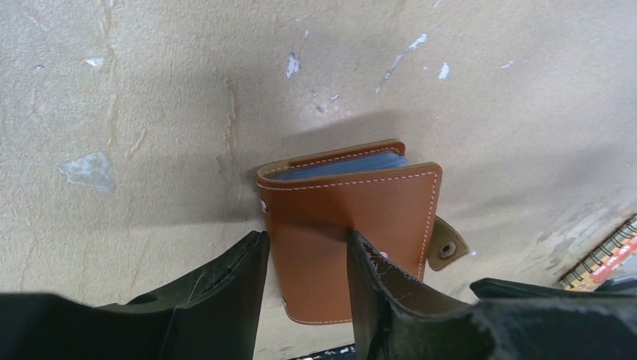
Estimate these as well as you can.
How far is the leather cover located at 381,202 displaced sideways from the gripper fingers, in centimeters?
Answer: My estimate is 3.3 cm right.
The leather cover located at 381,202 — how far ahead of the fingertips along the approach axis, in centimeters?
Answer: About 0.7 cm along the axis.
